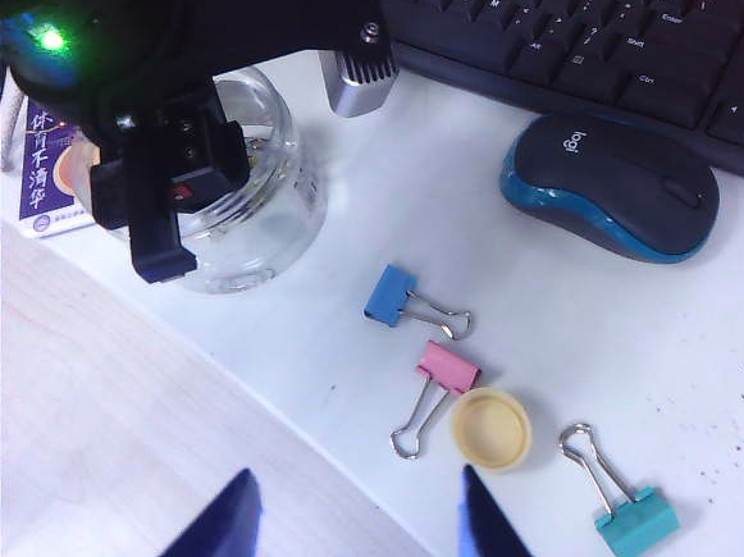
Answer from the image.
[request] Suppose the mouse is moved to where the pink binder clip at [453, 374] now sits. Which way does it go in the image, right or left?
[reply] left
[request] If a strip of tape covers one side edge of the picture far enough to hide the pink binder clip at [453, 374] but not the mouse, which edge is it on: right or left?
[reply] left
